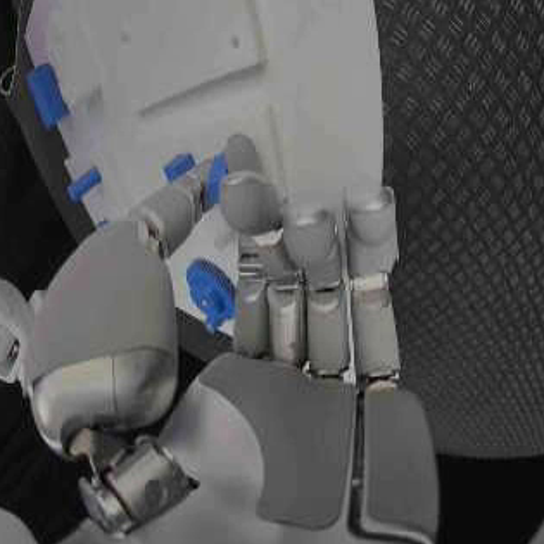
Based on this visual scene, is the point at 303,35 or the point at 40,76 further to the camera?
the point at 40,76

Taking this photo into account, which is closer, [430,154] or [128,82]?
[430,154]

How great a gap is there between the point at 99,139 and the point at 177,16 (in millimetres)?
162

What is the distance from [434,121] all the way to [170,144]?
15.2cm

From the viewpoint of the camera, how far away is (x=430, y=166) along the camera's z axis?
3.70 inches

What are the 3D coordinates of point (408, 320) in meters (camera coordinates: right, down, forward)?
(0.096, 0.030, 0.154)

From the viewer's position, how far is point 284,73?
0.091 meters

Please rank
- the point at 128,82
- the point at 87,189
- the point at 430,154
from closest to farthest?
the point at 430,154 < the point at 128,82 < the point at 87,189

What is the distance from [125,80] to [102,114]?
2.53 inches

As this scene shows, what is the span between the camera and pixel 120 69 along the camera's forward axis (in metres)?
0.114

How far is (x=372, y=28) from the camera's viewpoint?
0.067 metres

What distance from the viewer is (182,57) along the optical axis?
0.310 ft

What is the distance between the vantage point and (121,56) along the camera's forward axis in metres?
0.106

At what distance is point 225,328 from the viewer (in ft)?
0.939

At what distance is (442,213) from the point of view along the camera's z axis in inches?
4.07

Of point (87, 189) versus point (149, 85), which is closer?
point (149, 85)

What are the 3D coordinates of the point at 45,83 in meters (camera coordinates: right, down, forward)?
(-0.239, -0.154, 0.137)

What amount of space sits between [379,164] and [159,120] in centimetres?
13.9

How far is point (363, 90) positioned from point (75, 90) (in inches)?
8.14

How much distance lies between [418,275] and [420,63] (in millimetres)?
93

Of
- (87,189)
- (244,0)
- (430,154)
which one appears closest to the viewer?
(244,0)

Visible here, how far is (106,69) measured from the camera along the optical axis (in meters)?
0.122

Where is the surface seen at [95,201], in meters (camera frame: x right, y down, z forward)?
(-0.223, -0.066, 0.239)
